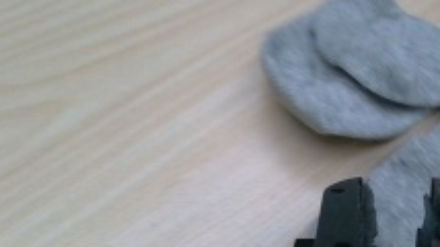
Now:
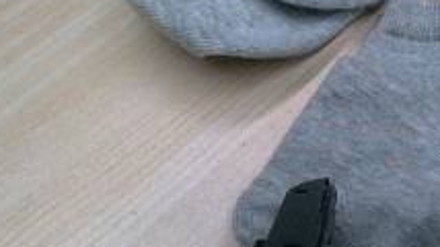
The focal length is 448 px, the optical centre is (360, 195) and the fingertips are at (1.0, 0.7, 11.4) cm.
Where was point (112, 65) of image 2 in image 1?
[246, 128]
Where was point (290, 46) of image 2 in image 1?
[384, 130]
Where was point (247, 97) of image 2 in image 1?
[345, 166]
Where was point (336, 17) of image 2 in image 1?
[418, 112]
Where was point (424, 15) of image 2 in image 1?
out of view
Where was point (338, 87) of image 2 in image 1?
[405, 157]
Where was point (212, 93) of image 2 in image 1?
[319, 159]
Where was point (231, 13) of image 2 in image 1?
[339, 100]
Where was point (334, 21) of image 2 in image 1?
[416, 115]
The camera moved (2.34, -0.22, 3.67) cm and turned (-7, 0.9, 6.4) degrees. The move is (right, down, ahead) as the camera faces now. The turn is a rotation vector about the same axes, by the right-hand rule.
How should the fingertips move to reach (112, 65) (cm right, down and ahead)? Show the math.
Same point in image 1: (246, 128)
Lens distortion: small
Without the rotation = (246, 128) rotated by (7, -0.9, -6.4) degrees = (225, 85)
Shift in x = 225 − 112 = 113 px
Pixels from centre = 225 − 360 = -135 px
Depth = (focal length × move right − pixels from centre × move ahead) / shift = (448 × 2.34 − (-135) × 3.67) / 113 = (1048.32 − (-495.45)) / 113 = 1543.77 / 113 = 13.7 cm
Right of the camera = (x − centre x) × depth / focal length = (112 − 360) × 13.7 / 448 = -7.6 cm
Down from the camera = (y − centre y) × depth / focal length = (65 − 195) × 13.7 / 448 = -4.0 cm
From the fingertips = (right, down, depth) − fingertips = (-7.6, -4.0, 13.7) − (1.0, 0.7, 11.4) = (-8.6, -4.7, 2.3) cm
Would the fingertips close on that exact spot? no
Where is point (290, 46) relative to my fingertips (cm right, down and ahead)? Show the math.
Same point in image 1: (384, 130)
Lens distortion: small
Without the rotation = (384, 130) rotated by (7, -0.9, -6.4) degrees = (367, 71)
Shift in x = 367 − 290 = 77 px
Pixels from centre = 367 − 360 = 7 px
Depth = (focal length × move right − pixels from centre × move ahead) / shift = (448 × 2.34 − 7 × 3.67) / 77 = (1048.32 − 25.69) / 77 = 1022.63 / 77 = 13.3 cm
Right of the camera = (x − centre x) × depth / focal length = (290 − 360) × 13.3 / 448 = -2.1 cm
Down from the camera = (y − centre y) × depth / focal length = (46 − 195) × 13.3 / 448 = -4.4 cm
From the fingertips = (right, down, depth) − fingertips = (-2.1, -4.4, 13.3) − (1.0, 0.7, 11.4) = (-3.1, -5.1, 1.9) cm
Would the fingertips close on that exact spot? no
